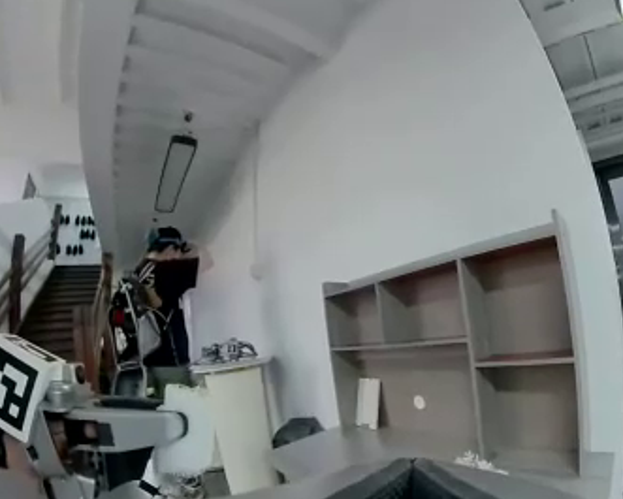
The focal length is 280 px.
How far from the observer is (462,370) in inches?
27.87

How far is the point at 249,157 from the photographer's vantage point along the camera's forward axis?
2.56 meters

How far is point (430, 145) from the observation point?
0.93 m

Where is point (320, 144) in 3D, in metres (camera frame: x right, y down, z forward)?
(0.032, -0.557, 1.554)

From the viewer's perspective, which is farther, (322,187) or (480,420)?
(322,187)

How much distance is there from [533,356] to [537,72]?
0.83 metres

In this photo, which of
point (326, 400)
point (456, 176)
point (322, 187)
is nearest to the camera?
point (456, 176)

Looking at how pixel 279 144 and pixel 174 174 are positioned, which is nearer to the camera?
pixel 279 144

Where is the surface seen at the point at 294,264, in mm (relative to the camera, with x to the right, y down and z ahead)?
(-95, 82, 1645)

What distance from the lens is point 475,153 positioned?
77.6 centimetres

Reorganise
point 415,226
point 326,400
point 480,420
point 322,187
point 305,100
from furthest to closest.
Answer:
point 305,100 > point 322,187 > point 326,400 > point 415,226 > point 480,420

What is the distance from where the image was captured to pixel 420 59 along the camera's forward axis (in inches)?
40.64

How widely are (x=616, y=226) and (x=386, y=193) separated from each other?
2941mm

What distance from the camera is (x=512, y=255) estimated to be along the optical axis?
2.000 feet

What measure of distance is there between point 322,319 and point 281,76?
69.29 inches

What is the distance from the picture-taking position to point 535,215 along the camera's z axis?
1.945ft

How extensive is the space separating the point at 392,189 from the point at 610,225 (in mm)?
2905

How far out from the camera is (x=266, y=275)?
6.440 feet

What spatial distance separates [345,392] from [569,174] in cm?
108.5

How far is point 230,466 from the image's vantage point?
1.25 metres

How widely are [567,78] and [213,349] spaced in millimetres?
3223

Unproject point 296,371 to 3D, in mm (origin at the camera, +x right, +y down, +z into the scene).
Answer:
(-114, 680, 1558)

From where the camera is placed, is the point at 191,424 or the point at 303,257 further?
the point at 303,257
